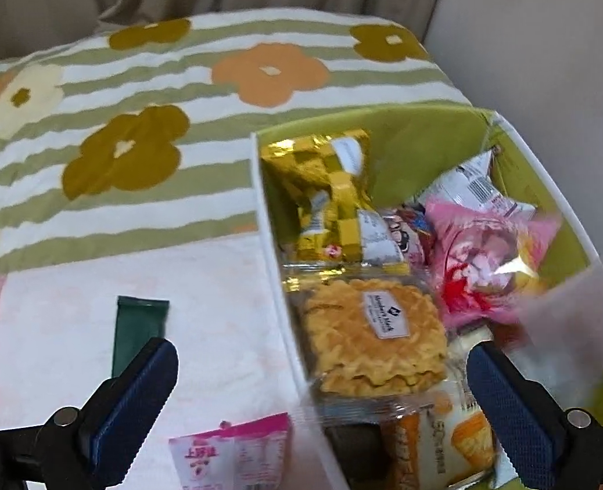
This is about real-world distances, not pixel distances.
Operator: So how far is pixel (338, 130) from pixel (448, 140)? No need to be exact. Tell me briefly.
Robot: Approximately 13 cm.
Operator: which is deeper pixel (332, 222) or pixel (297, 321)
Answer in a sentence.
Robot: Pixel (332, 222) is farther.
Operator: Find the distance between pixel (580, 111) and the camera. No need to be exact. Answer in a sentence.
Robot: Its depth is about 61 cm.
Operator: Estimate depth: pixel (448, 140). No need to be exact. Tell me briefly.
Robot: Close to 33 cm.
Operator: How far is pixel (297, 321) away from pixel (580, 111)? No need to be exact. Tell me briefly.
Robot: 86 cm or so.
